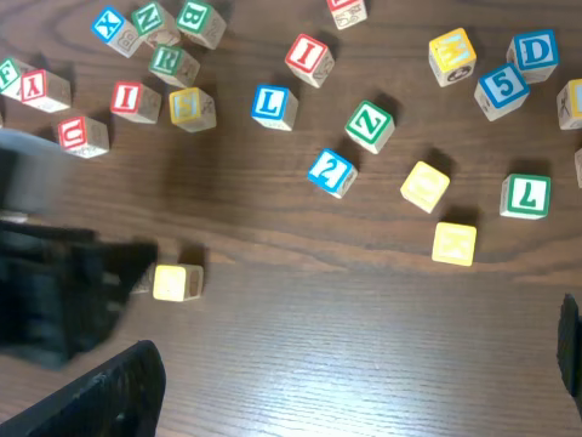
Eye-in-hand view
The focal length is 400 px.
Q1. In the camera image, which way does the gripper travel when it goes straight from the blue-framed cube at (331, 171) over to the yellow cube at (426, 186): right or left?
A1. right

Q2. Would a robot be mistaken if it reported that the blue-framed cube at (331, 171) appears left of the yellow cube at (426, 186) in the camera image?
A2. no

